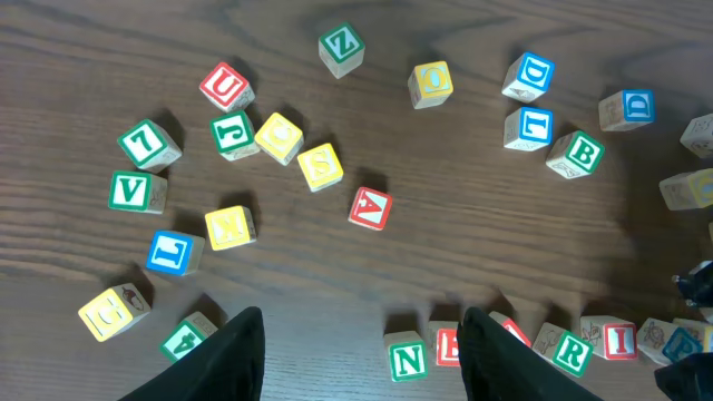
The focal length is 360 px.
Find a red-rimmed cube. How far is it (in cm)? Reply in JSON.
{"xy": [226, 89], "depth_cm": 29.8}
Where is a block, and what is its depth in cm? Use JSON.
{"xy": [115, 311], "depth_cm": 27.4}
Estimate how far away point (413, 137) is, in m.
0.339
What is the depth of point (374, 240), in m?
0.326
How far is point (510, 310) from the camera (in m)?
0.331
